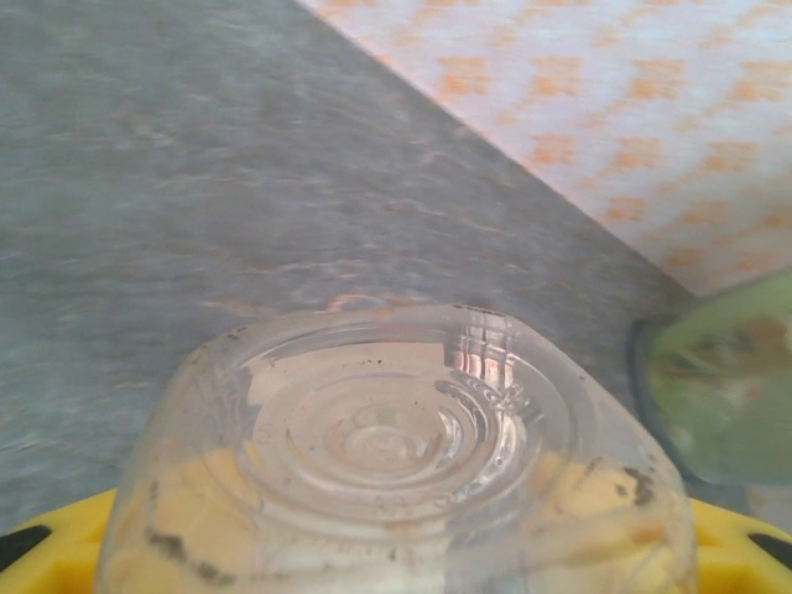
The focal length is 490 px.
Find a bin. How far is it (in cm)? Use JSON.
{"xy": [724, 384], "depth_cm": 49.6}
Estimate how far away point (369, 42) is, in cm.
48.1
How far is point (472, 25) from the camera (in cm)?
45.5
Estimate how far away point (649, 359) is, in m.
0.570
